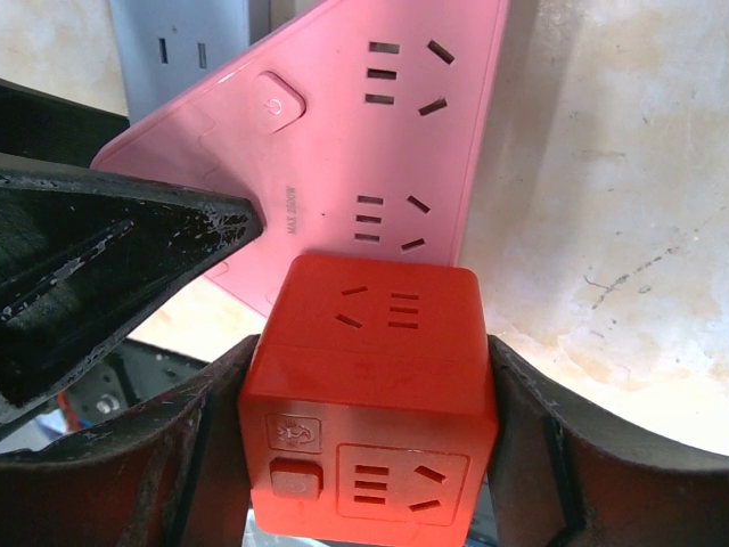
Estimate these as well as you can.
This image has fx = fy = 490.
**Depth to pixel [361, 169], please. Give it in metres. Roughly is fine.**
About 0.14 m.

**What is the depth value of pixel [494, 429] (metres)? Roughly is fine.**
About 0.11 m.

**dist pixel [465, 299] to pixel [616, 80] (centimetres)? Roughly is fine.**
About 8 cm.

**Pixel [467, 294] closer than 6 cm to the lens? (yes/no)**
No.

